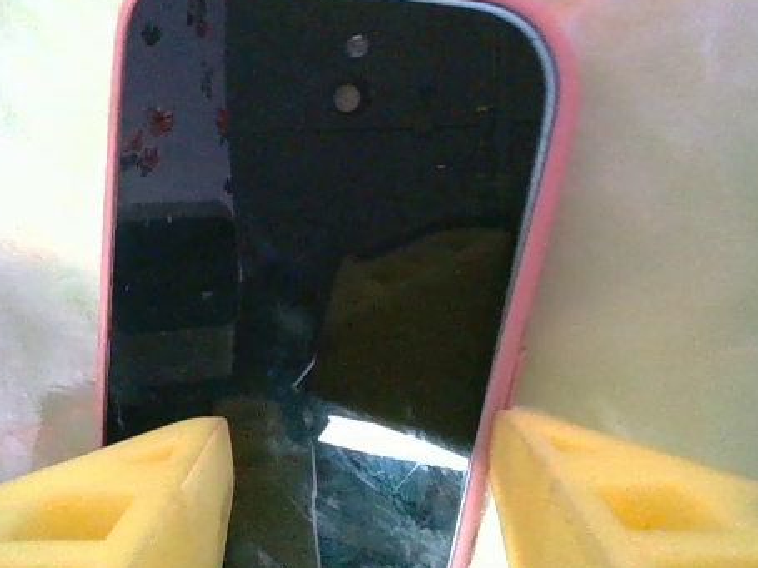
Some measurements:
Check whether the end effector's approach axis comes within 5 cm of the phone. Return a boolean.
true
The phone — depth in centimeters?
9.7 cm
